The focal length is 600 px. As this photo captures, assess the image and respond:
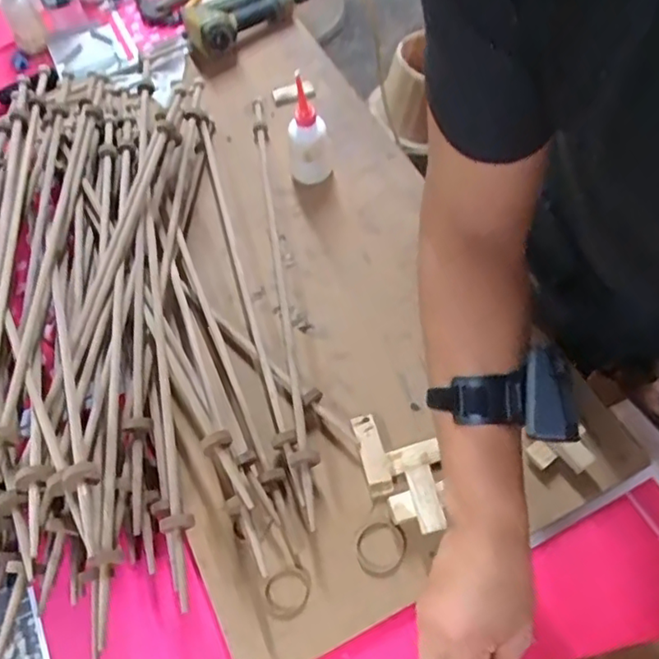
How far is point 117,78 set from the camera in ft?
2.942

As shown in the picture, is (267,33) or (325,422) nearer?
(325,422)

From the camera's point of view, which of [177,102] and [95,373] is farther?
[177,102]

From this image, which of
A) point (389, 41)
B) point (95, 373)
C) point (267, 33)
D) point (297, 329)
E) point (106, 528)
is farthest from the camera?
point (389, 41)

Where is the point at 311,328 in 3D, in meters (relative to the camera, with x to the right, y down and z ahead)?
(-0.024, -0.002, 0.767)

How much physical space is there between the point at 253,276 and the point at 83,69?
1.752ft

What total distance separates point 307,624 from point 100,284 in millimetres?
445

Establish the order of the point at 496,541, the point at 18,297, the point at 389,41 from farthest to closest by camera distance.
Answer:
the point at 389,41
the point at 18,297
the point at 496,541

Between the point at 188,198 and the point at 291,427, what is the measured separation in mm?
360

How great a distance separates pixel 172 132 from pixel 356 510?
0.532m

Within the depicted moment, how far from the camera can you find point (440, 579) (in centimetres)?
43.7

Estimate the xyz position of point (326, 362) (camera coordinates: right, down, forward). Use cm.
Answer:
(-0.4, 4.2, 74.5)

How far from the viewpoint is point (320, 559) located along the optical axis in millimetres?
638

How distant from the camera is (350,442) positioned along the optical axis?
0.684m

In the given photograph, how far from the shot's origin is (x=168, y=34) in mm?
974

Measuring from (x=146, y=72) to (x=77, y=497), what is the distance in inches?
24.58

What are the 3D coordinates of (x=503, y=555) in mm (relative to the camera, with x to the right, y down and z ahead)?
(123, 160, 423)

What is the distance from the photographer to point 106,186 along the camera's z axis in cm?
81.4

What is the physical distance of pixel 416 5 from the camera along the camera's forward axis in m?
1.842

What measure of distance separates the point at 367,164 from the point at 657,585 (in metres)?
0.649

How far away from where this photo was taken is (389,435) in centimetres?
69.2

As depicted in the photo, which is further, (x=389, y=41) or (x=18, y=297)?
(x=389, y=41)

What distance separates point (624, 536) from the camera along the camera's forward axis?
65.6 cm
